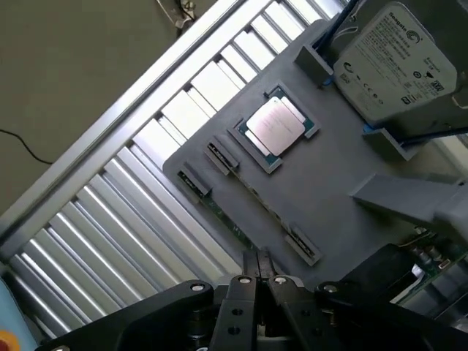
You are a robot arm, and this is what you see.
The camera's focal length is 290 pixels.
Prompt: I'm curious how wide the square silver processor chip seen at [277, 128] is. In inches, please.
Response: Best guess: 1.7in.

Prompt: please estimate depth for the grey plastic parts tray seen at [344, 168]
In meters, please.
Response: The grey plastic parts tray seen at [344, 168] sits about 0.270m away.

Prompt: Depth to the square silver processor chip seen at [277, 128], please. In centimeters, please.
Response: Maybe 25.6cm.

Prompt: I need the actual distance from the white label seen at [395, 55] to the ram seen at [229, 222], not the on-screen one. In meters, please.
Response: Approximately 0.179m.

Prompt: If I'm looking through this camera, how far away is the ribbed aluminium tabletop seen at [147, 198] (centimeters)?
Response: It's about 28.7cm away.

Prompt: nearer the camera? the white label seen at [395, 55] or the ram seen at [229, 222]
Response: The white label is in front.

